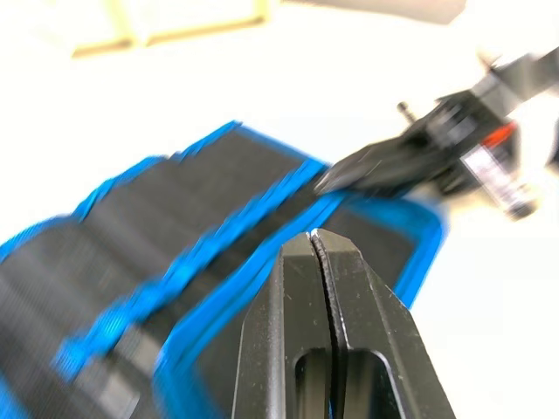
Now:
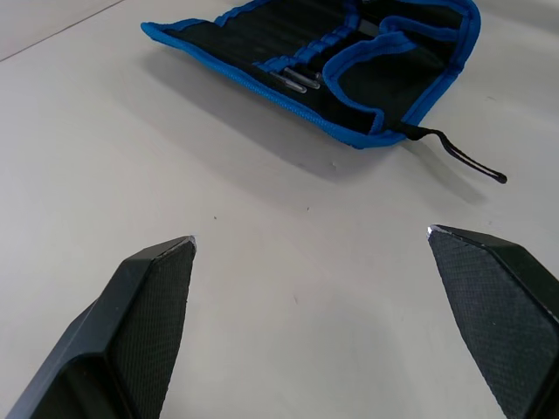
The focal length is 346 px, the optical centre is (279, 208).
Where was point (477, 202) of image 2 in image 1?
out of view
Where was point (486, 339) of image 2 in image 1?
on the gripper
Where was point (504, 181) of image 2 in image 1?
out of view
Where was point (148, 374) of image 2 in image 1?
on the gripper
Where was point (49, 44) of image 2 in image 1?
out of view
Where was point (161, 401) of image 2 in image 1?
on the gripper
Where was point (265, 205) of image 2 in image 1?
out of view
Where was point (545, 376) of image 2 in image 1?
on the gripper
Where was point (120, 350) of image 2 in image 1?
on the gripper
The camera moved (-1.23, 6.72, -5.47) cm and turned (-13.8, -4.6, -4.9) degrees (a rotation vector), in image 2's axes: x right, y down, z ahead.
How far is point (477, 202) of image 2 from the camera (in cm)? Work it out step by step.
Same point in image 1: out of view, so can't triangulate
Depth by eye: about 18.2 cm
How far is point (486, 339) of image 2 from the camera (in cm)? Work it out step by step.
Same point in image 1: it moves with the camera, so can't triangulate
Depth by eye: about 7.4 cm
